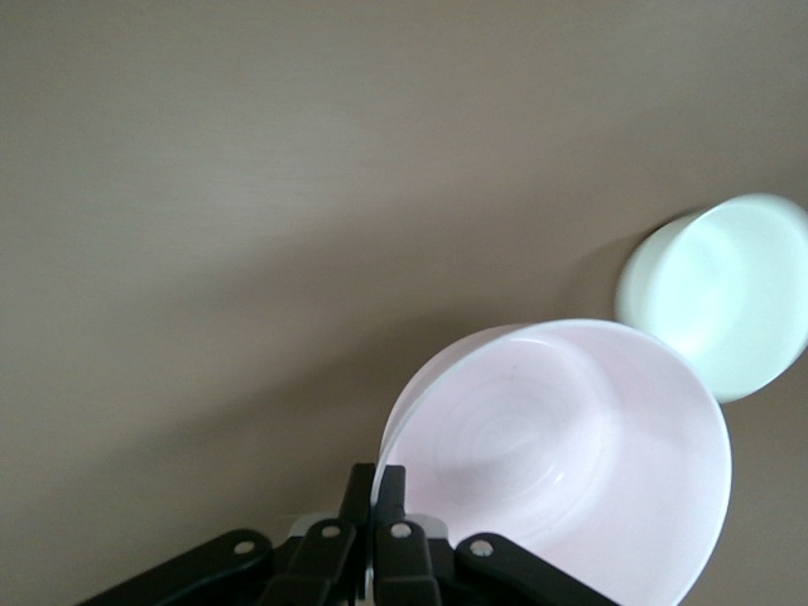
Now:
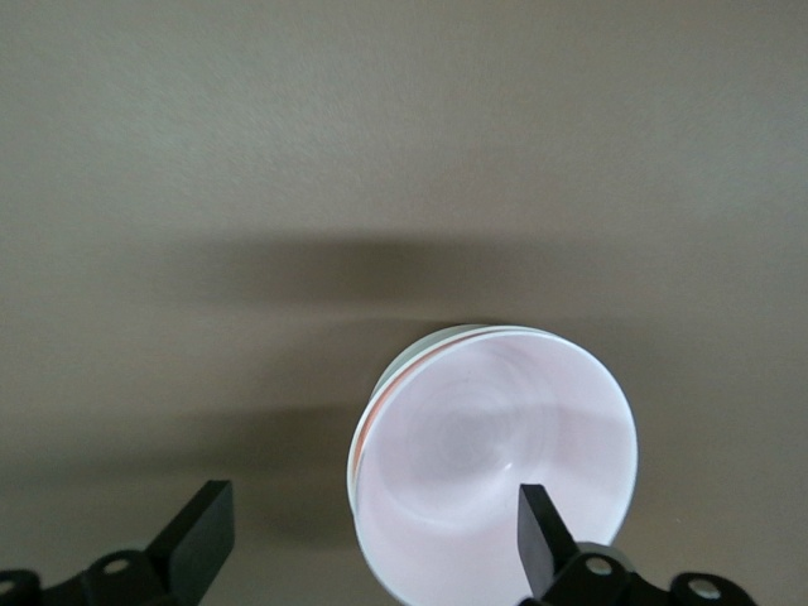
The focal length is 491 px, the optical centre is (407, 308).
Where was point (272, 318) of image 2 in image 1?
[553, 262]
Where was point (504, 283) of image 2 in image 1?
[692, 174]
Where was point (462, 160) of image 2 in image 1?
[639, 101]
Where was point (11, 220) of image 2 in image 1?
[383, 263]
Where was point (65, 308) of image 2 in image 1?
[427, 309]
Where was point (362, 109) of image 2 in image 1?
[567, 95]
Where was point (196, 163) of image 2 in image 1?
[478, 177]
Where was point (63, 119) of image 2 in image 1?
[395, 184]
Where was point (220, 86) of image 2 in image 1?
[477, 120]
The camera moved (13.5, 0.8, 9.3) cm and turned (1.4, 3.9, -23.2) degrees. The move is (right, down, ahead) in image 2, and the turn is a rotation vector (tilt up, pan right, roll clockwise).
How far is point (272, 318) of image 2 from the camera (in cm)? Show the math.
In image 1: (553, 262)
Lens distortion: small
Corrected for the turn = (553, 262) rotated by (-1.4, -3.9, 23.2) degrees = (522, 328)
Parallax in x = 522 - 272 = 250 px
Pixels from centre = 522 - 407 = 115 px
Depth = (focal length * move right - pixels from centre * move ahead) / parallax = (491 * 13.5 - 115 * 9.3) / 250 = (6628.5 - 1069.5) / 250 = 5559 / 250 = 22.2 cm
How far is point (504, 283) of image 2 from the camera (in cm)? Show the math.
In image 1: (692, 174)
Lens distortion: small
Corrected for the turn = (692, 174) rotated by (-1.4, -3.9, 23.2) degrees = (675, 303)
Parallax in x = 675 - 504 = 171 px
Pixels from centre = 675 - 407 = 268 px
Depth = (focal length * move right - pixels from centre * move ahead) / parallax = (491 * 13.5 - 268 * 9.3) / 171 = (6628.5 - 2492.4) / 171 = 4136.1 / 171 = 24.2 cm
